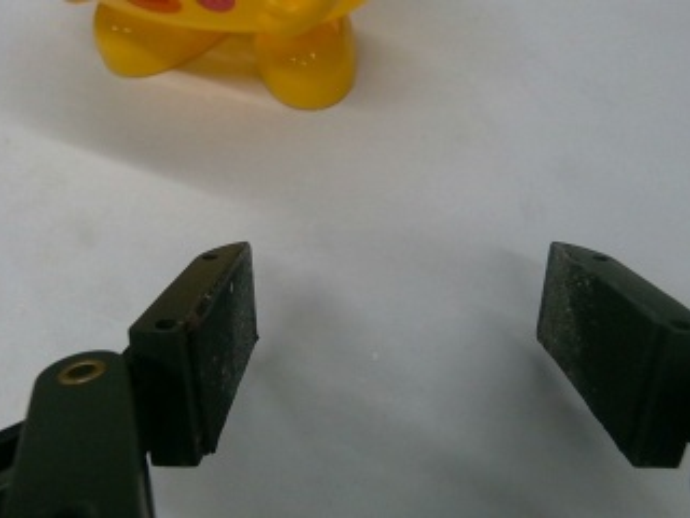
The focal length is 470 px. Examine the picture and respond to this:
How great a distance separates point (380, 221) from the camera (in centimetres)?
12.8

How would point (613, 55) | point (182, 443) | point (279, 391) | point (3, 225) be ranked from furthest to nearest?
point (613, 55) → point (3, 225) → point (279, 391) → point (182, 443)

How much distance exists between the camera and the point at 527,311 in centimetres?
11.5

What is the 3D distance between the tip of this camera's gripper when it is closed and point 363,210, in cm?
2.8

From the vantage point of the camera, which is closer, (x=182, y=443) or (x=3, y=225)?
(x=182, y=443)

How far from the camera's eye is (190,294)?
7.5cm

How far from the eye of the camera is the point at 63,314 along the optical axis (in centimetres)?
11.8

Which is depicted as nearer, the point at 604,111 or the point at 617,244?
the point at 617,244

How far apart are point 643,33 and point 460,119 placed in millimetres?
82

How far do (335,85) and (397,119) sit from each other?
22 millimetres

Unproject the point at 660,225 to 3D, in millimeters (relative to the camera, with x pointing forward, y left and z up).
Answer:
(125, -87, 9)

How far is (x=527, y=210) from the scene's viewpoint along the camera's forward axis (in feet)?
0.423

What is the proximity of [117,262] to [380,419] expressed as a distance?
0.259 ft

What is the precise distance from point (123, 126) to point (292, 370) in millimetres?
96

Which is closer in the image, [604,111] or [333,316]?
[333,316]

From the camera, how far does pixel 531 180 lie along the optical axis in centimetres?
13.3

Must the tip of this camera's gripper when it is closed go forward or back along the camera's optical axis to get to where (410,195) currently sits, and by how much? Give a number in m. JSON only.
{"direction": "forward", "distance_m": 0.020}

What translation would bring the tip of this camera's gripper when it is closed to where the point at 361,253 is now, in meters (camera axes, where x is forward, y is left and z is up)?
(0.012, 0.008, 0.008)

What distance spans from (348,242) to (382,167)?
0.027 meters

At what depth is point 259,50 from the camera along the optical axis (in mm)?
145

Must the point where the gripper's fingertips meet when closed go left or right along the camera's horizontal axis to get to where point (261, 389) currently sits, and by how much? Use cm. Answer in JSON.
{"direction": "left", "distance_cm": 3.1}

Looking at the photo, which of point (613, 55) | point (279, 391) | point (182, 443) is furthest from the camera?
point (613, 55)

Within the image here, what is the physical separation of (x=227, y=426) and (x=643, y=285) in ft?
0.284

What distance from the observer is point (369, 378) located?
0.108m

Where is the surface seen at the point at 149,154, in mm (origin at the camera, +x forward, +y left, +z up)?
(142, 58, 31)

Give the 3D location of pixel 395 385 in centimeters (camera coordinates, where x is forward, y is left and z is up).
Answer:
(10.7, -1.2, -2.9)

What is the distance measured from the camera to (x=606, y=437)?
99 mm
